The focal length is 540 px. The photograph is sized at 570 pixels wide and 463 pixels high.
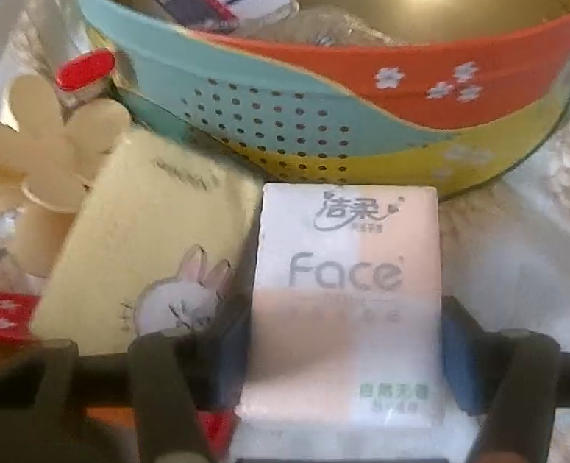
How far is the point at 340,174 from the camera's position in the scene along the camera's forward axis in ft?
0.643

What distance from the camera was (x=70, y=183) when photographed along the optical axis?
0.181 meters

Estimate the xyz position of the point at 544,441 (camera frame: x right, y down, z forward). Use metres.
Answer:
(0.032, 0.028, 0.061)

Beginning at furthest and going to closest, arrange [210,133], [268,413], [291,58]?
[210,133], [291,58], [268,413]

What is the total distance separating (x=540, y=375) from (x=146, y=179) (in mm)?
130

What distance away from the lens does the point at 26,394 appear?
0.258 ft

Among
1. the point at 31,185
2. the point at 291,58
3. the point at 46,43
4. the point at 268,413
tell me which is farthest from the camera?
the point at 46,43

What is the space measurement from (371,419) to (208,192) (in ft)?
0.286

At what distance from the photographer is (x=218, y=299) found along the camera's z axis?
0.528 feet

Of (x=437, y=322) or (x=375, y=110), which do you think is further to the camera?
(x=375, y=110)

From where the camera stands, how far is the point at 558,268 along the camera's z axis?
0.189 m

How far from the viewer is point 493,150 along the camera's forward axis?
201 mm

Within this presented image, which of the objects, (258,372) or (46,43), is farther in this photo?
(46,43)

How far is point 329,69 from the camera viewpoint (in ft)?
0.504

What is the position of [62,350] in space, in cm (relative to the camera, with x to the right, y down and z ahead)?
(-3.9, 2.1, 8.9)

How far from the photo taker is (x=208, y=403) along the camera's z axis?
0.098m

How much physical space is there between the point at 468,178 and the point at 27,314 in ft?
0.591

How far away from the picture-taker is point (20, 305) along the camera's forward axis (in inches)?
7.54

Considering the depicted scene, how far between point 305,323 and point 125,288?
5.7 cm

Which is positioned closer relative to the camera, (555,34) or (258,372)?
(258,372)

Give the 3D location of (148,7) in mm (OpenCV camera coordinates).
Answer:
(-67, -105, 241)

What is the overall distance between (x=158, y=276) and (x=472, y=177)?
5.09 inches

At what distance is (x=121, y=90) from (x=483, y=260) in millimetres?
157
